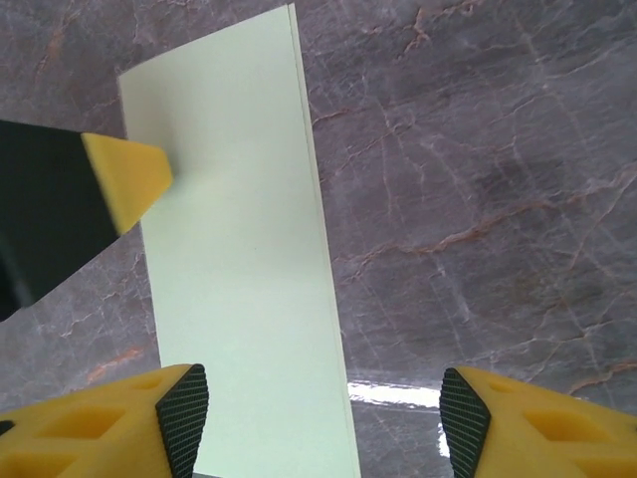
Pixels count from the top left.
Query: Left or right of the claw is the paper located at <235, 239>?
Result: Should be left.
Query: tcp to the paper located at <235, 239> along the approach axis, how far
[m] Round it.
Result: The paper located at <235, 239>: 0.08 meters.
